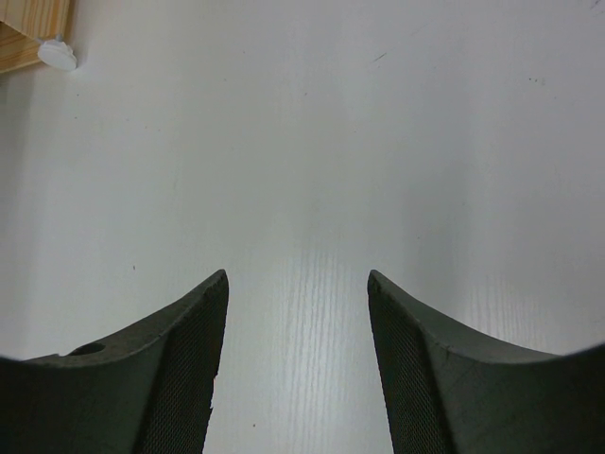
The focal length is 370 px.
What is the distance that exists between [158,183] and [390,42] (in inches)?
9.26

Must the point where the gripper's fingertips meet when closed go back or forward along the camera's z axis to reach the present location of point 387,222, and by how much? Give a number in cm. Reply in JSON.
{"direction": "forward", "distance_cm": 11.2}

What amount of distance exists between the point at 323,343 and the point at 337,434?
0.062 metres

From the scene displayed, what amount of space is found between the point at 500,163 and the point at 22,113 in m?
0.522

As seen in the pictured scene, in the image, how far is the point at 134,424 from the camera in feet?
0.217

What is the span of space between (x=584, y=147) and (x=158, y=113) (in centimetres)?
34.5

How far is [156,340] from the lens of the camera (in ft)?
0.266

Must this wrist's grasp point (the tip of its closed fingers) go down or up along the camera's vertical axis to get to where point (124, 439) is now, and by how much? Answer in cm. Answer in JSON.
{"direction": "down", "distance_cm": 1.7}

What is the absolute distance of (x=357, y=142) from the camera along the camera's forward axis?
10.87 inches

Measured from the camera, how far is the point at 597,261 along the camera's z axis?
21.1cm

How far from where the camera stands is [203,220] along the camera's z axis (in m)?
0.321

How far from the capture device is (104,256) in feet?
1.190

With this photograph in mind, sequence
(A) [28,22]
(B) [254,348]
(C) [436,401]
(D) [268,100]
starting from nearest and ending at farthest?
(C) [436,401], (B) [254,348], (D) [268,100], (A) [28,22]

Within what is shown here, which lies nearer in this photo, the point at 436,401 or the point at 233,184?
the point at 436,401

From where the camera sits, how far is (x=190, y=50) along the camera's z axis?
13.88 inches

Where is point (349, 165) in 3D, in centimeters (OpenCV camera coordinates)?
(3.6, -4.7, 27.7)

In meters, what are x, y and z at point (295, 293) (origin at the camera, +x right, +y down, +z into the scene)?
(-0.004, 0.050, 0.280)

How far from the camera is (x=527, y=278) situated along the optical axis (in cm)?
22.3

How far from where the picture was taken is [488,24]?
0.251 metres

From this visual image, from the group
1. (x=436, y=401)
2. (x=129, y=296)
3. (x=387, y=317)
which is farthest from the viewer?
(x=129, y=296)

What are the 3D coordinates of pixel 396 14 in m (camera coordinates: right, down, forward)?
(0.073, -0.161, 0.277)

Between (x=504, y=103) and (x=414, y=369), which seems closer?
(x=414, y=369)

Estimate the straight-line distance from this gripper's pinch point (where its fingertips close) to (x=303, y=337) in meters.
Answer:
0.139

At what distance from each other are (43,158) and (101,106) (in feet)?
0.330

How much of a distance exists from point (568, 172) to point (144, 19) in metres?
0.409

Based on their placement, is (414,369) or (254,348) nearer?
(414,369)

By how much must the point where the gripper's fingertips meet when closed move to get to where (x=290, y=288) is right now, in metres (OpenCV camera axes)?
(-0.006, 0.026, 0.134)
